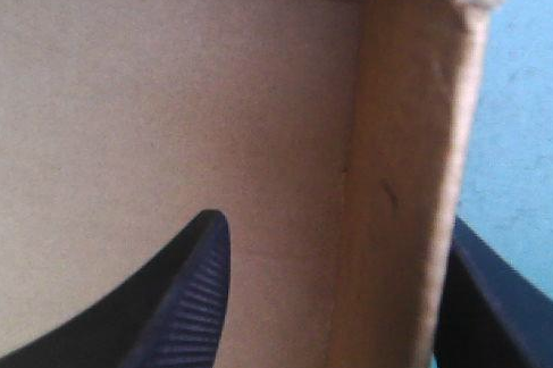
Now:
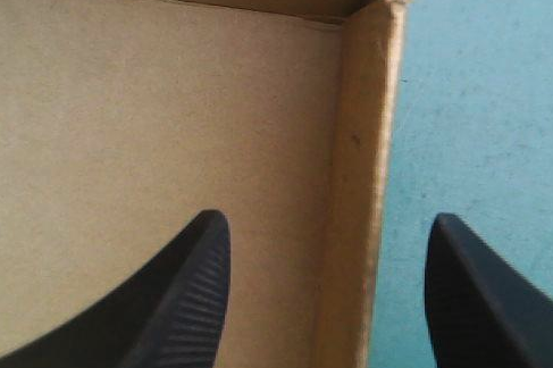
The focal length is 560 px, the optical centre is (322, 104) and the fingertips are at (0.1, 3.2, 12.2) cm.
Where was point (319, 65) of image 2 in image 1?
[331, 46]
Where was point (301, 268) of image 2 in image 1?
[308, 281]
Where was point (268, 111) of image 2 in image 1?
[265, 106]
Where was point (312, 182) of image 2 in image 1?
[323, 192]
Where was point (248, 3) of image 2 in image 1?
out of view
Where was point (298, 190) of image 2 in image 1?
[304, 202]
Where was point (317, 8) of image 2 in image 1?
out of view
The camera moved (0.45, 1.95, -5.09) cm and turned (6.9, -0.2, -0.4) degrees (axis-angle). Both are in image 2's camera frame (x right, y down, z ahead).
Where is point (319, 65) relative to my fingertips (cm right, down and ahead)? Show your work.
Same point in image 1: (331, 46)
Lens distortion: small
Without the rotation = (331, 46) rotated by (-6.9, 0.2, 0.4) degrees = (333, 114)
Disparity in y = 114 - 65 = 49 px
Pixels from centre = 114 - 104 = 10 px
Depth = (focal length * move down - pixels from centre * move ahead) / disparity = (560 * 1.95 - 10 * (-5.09)) / 49 = (1092 - (-50.9)) / 49 = 1142.9 / 49 = 23.3 cm
Right of the camera = (x - centre x) * depth / focal length = (319 - 322) * 23.3 / 560 = -0.1 cm
Down from the camera = (y - centre y) * depth / focal length = (65 - 104) * 23.3 / 560 = -1.6 cm
Offset = (right, down, depth) - fingertips = (-0.1, -1.6, 23.3) - (0.1, 3.2, 12.2) = (-0.2, -4.8, 11.1) cm
Between the fingers? no
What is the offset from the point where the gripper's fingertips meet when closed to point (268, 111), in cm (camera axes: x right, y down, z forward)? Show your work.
Same point in image 1: (265, 106)
Lens distortion: small
Without the rotation = (265, 106) rotated by (-6.9, 0.2, 0.4) degrees = (266, 173)
Disparity in y = 173 - 111 = 62 px
Pixels from centre = 173 - 104 = 69 px
Depth = (focal length * move down - pixels from centre * move ahead) / disparity = (560 * 1.95 - 69 * (-5.09)) / 62 = (1092 - (-351.21)) / 62 = 1443.21 / 62 = 23.3 cm
Right of the camera = (x - centre x) * depth / focal length = (268 - 322) * 23.3 / 560 = -2.2 cm
Down from the camera = (y - centre y) * depth / focal length = (111 - 104) * 23.3 / 560 = 0.3 cm
Offset = (right, down, depth) - fingertips = (-2.2, 0.3, 23.3) - (0.1, 3.2, 12.2) = (-2.3, -2.9, 11.1) cm
Between the fingers? no
